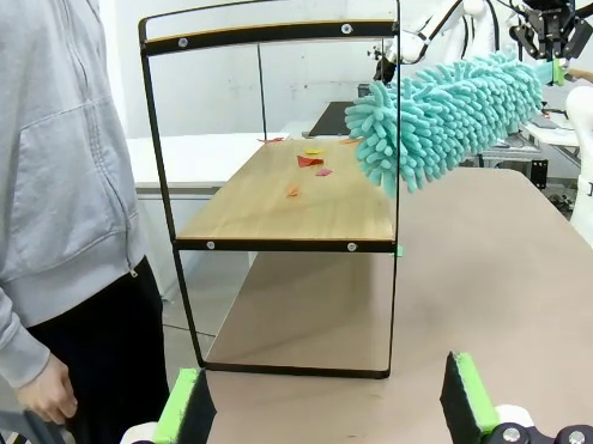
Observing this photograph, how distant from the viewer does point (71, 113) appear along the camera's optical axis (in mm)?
523

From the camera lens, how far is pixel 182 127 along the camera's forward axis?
2.54 meters

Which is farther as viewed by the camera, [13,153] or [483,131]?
[13,153]

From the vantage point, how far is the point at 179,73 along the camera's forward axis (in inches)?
96.40

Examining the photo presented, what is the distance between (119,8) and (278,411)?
1.93 m

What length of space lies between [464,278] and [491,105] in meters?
0.28

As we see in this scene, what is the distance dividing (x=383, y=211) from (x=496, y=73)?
0.19 m

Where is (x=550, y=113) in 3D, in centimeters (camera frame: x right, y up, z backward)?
(165.5, 74.5, -245.0)

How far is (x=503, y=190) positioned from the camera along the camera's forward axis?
91.7 centimetres

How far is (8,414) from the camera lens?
2.683 ft

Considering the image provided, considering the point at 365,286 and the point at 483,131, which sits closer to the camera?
the point at 483,131

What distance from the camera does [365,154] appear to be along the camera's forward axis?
0.37 meters

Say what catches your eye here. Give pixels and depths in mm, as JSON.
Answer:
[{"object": "duster", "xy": [447, 115], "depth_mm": 371}]

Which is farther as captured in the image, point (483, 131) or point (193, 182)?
point (193, 182)

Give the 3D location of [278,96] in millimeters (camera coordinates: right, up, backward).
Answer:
(-147, 1031, -3440)

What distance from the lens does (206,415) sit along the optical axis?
0.13m

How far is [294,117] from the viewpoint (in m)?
3.49

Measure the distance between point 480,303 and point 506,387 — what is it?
15.7 cm
